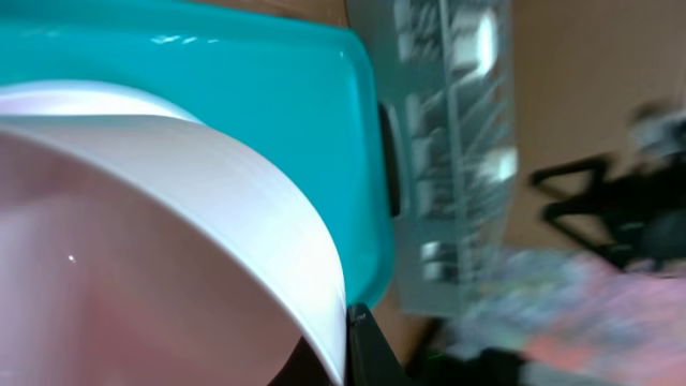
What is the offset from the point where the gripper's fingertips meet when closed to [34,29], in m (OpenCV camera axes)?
(-0.135, -0.106, 0.056)

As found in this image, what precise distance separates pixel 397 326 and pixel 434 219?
6.73 inches

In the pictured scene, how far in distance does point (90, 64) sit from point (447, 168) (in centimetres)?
33.1

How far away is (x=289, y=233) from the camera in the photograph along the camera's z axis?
82 millimetres

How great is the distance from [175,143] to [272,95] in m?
0.209

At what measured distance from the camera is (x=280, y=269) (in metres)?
0.071

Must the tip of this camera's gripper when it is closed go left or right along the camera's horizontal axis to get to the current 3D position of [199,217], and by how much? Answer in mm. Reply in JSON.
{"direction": "left", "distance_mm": 25}

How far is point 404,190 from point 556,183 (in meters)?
0.163

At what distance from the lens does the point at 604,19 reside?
69.8 cm

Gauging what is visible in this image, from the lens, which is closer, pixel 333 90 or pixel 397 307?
pixel 333 90

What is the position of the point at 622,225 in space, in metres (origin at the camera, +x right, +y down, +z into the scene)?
(0.222, 0.025, 0.275)

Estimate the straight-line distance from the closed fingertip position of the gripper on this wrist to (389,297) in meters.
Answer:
0.393

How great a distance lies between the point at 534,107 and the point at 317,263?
0.875m

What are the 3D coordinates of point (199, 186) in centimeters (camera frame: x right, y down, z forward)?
(-2.9, -0.2, 6.9)

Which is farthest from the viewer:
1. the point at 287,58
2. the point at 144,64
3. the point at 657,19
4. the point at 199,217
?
the point at 657,19

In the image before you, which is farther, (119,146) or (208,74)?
(208,74)

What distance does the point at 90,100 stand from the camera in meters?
0.164

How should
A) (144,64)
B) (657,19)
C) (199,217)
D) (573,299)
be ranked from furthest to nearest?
(573,299) → (657,19) → (144,64) → (199,217)

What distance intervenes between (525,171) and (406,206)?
1.895ft

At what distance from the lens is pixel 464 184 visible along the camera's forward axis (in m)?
0.393

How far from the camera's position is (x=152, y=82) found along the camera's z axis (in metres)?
0.195

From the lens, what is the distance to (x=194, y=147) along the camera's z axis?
3.14 inches

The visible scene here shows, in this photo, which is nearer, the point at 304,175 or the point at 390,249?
the point at 304,175

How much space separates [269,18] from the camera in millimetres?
255

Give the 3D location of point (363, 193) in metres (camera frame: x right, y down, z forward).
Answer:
(0.022, 0.000, 0.397)

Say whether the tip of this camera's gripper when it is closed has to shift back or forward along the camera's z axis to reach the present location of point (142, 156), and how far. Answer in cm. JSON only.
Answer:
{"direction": "back", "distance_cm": 2.9}

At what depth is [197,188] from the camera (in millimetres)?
68
